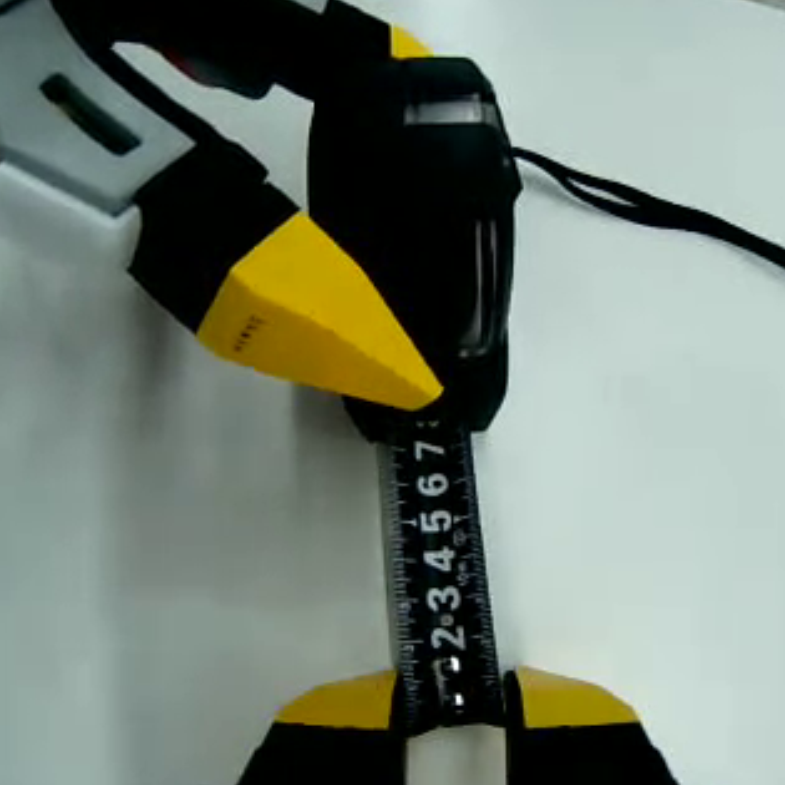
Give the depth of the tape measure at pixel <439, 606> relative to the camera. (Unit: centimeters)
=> 11.7
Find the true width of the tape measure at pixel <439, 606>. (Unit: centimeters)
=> 2.3
